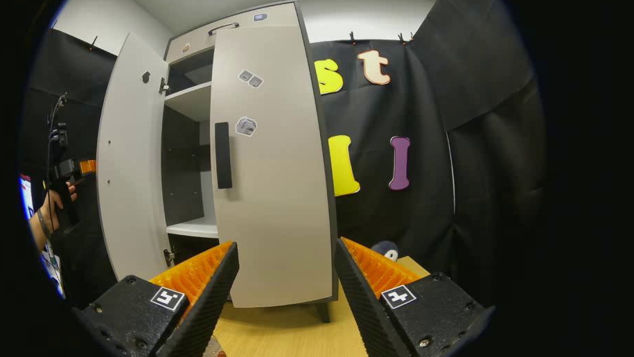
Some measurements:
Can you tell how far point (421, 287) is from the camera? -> 7.6 centimeters.
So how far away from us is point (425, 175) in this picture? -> 98.0 centimeters.
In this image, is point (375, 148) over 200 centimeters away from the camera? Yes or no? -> No.
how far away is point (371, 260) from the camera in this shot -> 12.0 centimeters.
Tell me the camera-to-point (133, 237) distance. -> 38.1 centimeters.
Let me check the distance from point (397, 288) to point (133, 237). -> 63.0 centimeters.
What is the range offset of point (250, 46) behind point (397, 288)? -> 34.1 centimeters.
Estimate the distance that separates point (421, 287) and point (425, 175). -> 104.4 centimeters.
